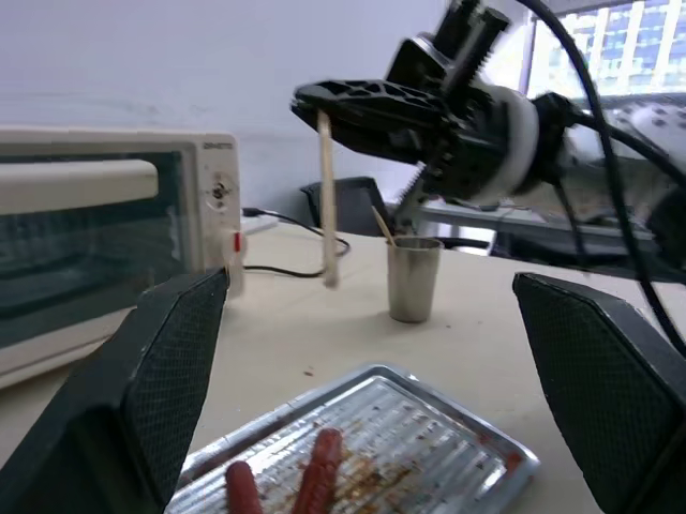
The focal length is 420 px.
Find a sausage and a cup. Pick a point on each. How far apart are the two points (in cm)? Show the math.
Sausage: pixel (241, 487), depth ≈ 22.6 cm
Cup: pixel (413, 257), depth ≈ 44.4 cm
Offset in the image plane ≈ 18.4 cm
Depth offset = 44.4 - 22.6 = 21.8 cm
Total distance = √(offset in the image plane² + depth offset²) = √(18.4² + 21.8²) = 28.5 cm
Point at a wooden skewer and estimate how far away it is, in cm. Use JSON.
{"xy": [327, 200], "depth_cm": 18.9}
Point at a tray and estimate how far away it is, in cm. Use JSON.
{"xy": [420, 454], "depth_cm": 26.2}
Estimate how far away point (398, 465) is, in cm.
25.2
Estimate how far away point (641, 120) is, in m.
0.235
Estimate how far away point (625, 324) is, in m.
0.067
